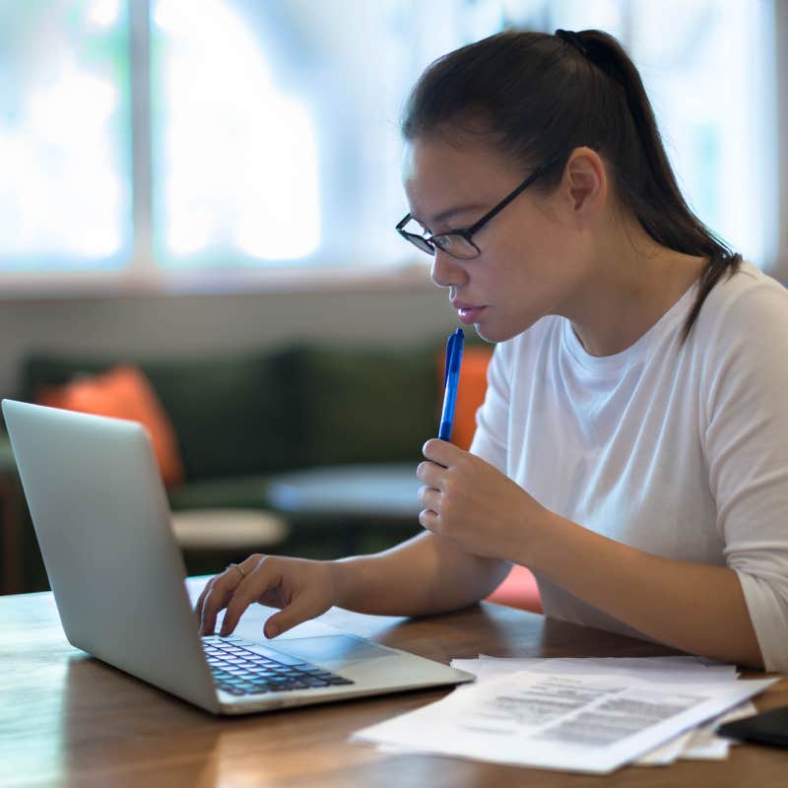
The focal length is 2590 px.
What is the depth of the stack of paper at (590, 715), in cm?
210.2
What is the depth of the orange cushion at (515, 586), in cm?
329.7
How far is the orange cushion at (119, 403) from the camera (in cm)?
609.3
